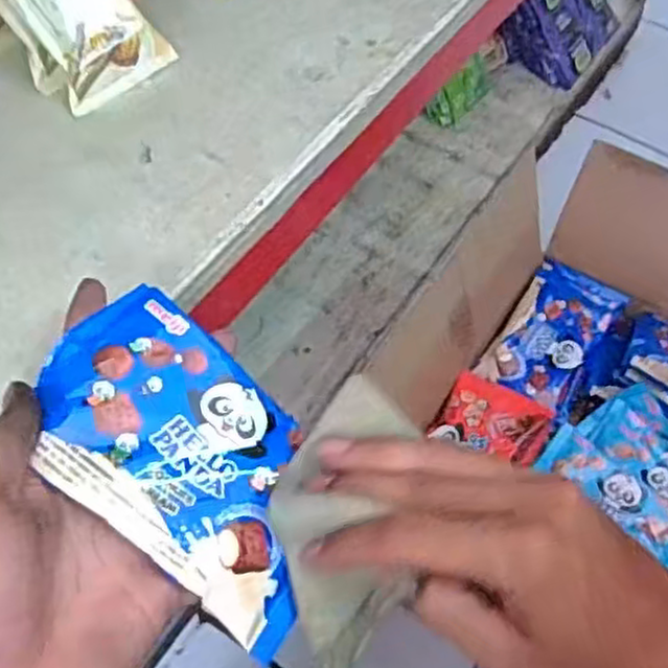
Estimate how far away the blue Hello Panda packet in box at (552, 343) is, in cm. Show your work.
Edge pixels: (602, 282), (529, 399)
True span: about 13.4 cm
Span in pixels = sqrt((602 - 529)^2 + (399 - 282)^2) = 138 px
Focal length: about 770 px
Depth = focal length * true span / span in pixels = 770 * 13.4 / 138 = 74.8 cm
